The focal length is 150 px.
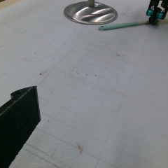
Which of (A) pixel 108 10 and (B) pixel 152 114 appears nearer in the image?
(B) pixel 152 114

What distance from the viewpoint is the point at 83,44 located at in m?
0.314

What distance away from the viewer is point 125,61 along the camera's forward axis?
27.8 cm

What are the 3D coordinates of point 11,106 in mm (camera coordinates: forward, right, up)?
(72, -33, -10)

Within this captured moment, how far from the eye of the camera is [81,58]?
0.931 feet

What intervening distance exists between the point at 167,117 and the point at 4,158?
199 millimetres

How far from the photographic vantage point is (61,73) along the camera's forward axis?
256mm

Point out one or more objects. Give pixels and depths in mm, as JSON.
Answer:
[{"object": "spatula", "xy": [123, 24], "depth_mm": 370}]

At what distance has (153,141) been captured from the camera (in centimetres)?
17.8

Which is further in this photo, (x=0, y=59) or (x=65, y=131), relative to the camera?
(x=0, y=59)

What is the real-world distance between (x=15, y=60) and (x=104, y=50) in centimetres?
16.5

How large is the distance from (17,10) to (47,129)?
365 mm

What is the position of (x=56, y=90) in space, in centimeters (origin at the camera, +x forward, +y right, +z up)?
(23.1, -4.1, -1.0)

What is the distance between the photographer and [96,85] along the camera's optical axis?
23.8 centimetres

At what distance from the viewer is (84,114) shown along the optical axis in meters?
0.204

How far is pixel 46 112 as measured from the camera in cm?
20.5

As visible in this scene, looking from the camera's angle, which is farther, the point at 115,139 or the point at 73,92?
the point at 73,92

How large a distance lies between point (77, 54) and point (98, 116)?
0.446ft
